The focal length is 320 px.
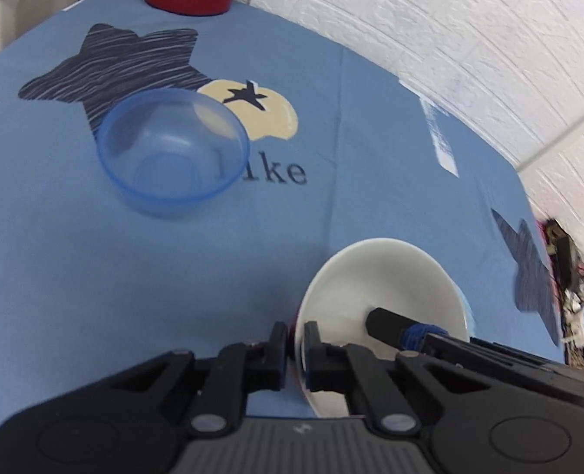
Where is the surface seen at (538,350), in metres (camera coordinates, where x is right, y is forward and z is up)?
(0.336, 0.327, -0.153)

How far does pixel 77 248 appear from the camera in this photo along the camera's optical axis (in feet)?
0.574

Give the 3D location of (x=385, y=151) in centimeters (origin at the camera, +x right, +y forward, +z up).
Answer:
(11.0, 36.2, 10.2)

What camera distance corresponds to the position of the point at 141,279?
186 millimetres

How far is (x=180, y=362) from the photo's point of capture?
0.086 meters

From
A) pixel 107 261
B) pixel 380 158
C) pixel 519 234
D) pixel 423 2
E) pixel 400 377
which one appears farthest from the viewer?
pixel 519 234

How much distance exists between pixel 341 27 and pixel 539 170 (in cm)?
54.9

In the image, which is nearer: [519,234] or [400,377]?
[400,377]

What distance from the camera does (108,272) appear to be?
178 millimetres

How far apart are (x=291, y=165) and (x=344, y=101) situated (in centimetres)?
15.7

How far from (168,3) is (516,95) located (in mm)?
615

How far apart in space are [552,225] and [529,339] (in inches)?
23.04

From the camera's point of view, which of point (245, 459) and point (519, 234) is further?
point (519, 234)

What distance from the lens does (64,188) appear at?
18.7cm

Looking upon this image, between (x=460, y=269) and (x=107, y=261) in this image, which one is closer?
(x=107, y=261)

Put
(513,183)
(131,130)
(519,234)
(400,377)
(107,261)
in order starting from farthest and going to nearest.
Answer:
(513,183)
(519,234)
(131,130)
(107,261)
(400,377)

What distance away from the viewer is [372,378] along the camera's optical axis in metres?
0.077

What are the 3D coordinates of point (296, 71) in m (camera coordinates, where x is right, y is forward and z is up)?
(0.004, 0.373, 0.210)

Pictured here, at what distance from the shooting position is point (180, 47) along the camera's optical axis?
1.019 feet

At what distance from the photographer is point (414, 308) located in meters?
0.185

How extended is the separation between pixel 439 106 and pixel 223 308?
0.543 meters

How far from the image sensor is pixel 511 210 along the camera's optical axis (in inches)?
18.47

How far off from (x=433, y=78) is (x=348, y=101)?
0.245m
